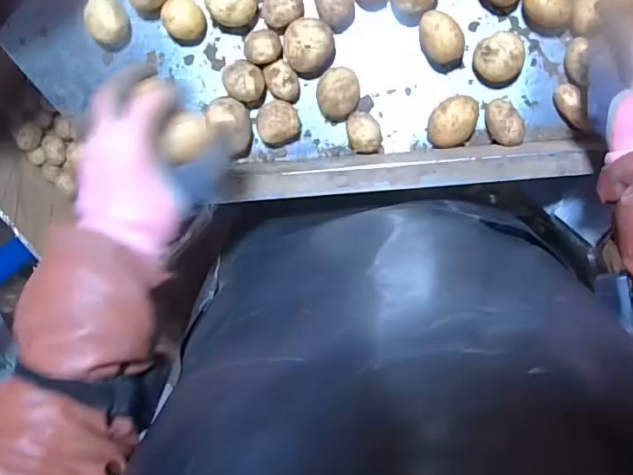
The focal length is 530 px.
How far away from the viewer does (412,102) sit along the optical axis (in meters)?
0.510

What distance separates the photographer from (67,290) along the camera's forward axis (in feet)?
1.120

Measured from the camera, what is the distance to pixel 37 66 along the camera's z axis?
0.541 m

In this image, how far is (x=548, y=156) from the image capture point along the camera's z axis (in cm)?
46.6

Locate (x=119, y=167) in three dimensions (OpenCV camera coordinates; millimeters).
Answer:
(-139, -46, 355)

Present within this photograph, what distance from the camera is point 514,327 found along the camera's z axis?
0.769 ft

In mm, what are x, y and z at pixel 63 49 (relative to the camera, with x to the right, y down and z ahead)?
(-294, -202, 530)

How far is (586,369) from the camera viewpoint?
20.2 cm

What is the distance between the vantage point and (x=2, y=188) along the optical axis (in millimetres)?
728

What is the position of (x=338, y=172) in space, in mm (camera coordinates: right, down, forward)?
(20, -60, 490)

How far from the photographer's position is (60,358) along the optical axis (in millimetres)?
333

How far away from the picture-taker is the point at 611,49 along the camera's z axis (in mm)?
389
